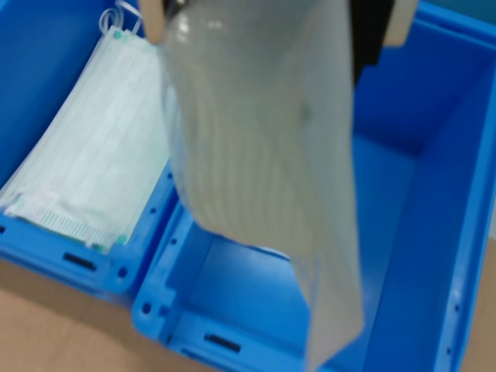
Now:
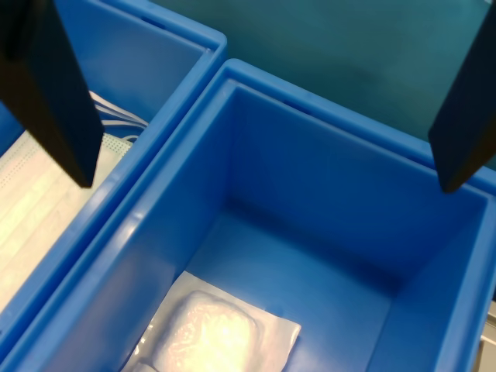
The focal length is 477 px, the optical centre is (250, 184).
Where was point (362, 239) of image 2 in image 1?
[393, 108]
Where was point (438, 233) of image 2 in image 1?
[458, 89]
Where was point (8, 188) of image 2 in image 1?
[96, 99]
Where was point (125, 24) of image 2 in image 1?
out of view
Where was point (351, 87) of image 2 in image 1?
out of view
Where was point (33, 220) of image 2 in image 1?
[125, 122]
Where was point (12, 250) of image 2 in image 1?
[116, 146]
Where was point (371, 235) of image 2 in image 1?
[402, 104]
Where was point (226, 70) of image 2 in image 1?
out of view
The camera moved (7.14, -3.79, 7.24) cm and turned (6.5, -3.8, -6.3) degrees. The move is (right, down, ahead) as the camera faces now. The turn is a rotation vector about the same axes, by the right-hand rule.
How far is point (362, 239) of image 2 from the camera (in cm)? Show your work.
Same point in image 1: (393, 108)
Lens distortion: small
With the camera's turn undone = (393, 108) rotated by (-6.5, 3.8, 6.3) degrees = (431, 180)
Shift in x = 431 - 362 = 69 px
Pixels from centre = 431 - 250 = 181 px
Depth = (focal length * move right - pixels from centre * move ahead) / shift = (477 * 7.14 - 181 * 7.24) / 69 = (3405.78 - 1310.44) / 69 = 2095.34 / 69 = 30.4 cm
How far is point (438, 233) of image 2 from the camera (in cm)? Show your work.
Same point in image 1: (458, 89)
Lens distortion: small
With the camera's turn undone = (458, 89) rotated by (-6.5, 3.8, 6.3) degrees = (500, 167)
Shift in y = 167 - 233 = -66 px
Pixels from centre = 167 - 184 = -17 px
Depth = (focal length * move down - pixels from centre * move ahead) / shift = (477 * (-3.79) - (-17) * 7.24) / (-66) = (-1807.83 - (-123.08)) / (-66) = -1684.75 / (-66) = 25.5 cm
